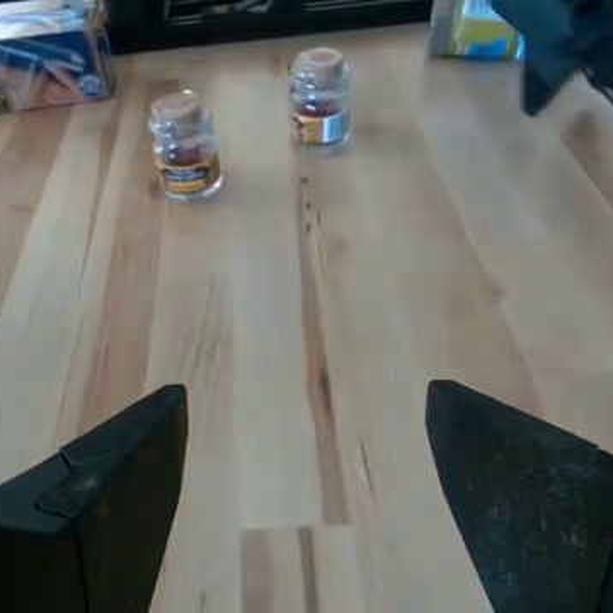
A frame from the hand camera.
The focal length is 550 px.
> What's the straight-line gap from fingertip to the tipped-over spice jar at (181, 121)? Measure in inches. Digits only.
9.9
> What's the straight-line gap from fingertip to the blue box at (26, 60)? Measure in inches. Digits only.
17.0
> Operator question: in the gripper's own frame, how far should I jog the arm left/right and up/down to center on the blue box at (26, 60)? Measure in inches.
left 7.4, then up 3.7
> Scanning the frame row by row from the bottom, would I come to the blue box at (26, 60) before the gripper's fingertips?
no
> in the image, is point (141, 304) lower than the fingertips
no
